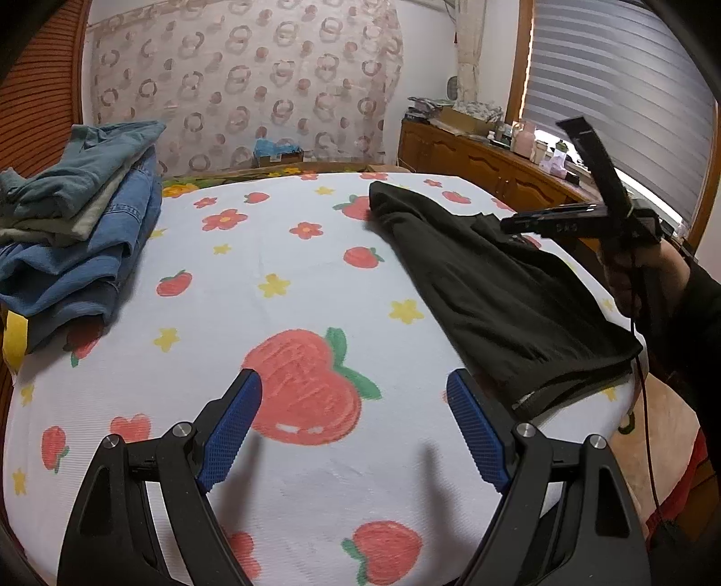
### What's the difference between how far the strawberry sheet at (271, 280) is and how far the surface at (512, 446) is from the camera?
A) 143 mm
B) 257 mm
A) 143 mm

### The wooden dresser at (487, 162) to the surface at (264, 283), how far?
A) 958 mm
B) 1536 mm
B) 1536 mm

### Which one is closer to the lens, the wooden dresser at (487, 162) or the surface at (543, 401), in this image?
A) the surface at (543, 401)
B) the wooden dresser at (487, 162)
A) the surface at (543, 401)

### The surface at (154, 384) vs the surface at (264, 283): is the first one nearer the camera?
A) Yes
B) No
A) Yes

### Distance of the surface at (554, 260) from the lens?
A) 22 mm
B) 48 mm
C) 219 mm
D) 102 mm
C) 219 mm

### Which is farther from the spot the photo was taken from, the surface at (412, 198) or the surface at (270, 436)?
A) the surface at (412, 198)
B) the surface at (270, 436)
A) the surface at (412, 198)

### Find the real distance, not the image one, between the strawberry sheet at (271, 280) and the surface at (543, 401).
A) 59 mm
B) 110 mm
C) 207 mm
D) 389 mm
C) 207 mm

